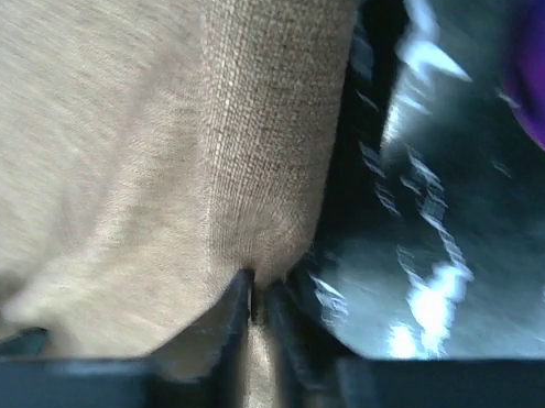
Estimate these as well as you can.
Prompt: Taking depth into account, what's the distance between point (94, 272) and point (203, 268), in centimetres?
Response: 10.1 centimetres

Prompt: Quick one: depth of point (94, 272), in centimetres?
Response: 25.3 centimetres

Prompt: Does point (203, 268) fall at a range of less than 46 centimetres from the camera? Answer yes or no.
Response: Yes

